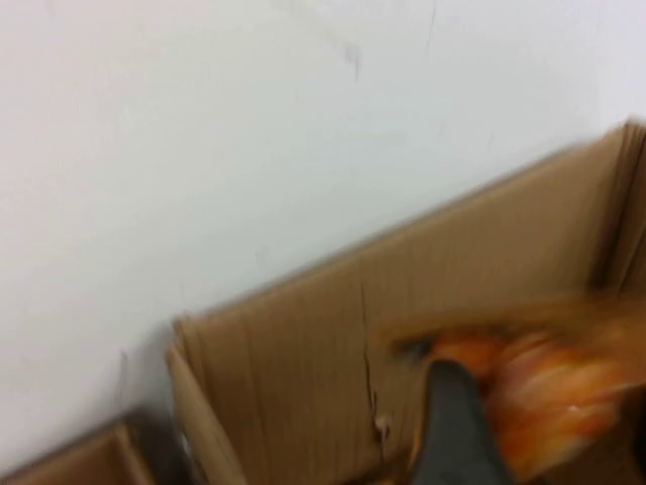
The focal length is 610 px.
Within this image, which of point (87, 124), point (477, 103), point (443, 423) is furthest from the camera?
point (477, 103)

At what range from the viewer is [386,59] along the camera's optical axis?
0.24 m

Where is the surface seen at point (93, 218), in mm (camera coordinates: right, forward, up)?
(-78, 212, 11)

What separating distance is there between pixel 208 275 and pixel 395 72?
0.11 m

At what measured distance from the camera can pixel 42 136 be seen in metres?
0.19

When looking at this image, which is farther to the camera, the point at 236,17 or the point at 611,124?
the point at 611,124

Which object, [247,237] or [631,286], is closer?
[247,237]

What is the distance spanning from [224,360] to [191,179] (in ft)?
0.30

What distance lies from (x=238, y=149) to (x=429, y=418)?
0.16 metres

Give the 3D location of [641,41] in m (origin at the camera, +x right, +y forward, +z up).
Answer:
(0.167, 0.318, 0.108)

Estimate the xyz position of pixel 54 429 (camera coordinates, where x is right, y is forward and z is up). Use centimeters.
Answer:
(-11.3, 26.1, -7.6)

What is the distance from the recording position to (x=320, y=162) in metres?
0.25

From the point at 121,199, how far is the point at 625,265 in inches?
11.77

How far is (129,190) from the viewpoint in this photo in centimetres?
21.4

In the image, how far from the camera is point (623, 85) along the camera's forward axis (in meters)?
0.33

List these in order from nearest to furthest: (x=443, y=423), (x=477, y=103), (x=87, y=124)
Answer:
(x=443, y=423) → (x=87, y=124) → (x=477, y=103)

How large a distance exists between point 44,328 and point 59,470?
7.4 cm

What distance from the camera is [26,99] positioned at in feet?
0.59

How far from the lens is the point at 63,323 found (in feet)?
0.76

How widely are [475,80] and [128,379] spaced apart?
202mm

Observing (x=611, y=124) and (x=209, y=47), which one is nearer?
(x=209, y=47)

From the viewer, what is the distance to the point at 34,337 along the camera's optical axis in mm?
228

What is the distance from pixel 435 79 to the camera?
0.26 metres
